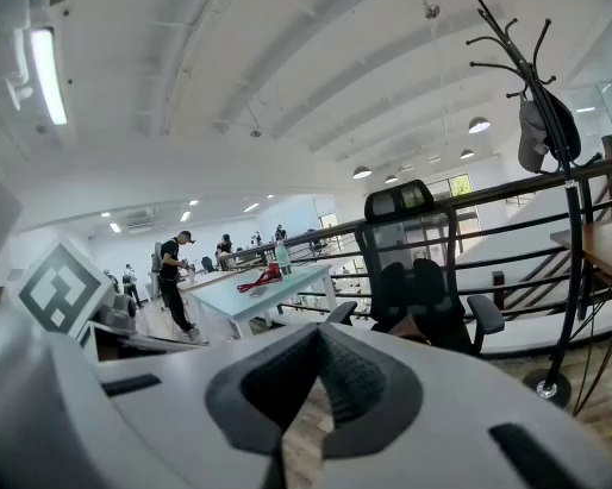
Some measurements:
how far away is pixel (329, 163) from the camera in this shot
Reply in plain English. Measured from the camera, pixel (329, 163) is 5.37 meters away.
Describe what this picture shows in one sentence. A wide-angle view of a bright white indoor space with a black mesh office chair by a railing, a white table with a few items on it, a coat rack, and several people in the background.
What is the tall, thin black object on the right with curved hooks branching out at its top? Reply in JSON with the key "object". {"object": "coat rack"}
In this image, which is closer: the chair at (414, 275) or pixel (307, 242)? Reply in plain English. Out of the chair at (414, 275) and pixel (307, 242), closest to the camera is the chair at (414, 275).
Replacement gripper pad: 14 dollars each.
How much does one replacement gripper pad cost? One replacement gripper pad costs 14 dollars.
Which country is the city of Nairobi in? Kenya
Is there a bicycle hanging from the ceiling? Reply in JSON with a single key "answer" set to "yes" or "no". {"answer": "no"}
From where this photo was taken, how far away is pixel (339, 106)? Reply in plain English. In camera coordinates, pixel (339, 106) has a depth of 3.26 meters.
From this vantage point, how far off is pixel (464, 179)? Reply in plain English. From the viewpoint of this photo, pixel (464, 179) is 4.17 meters away.
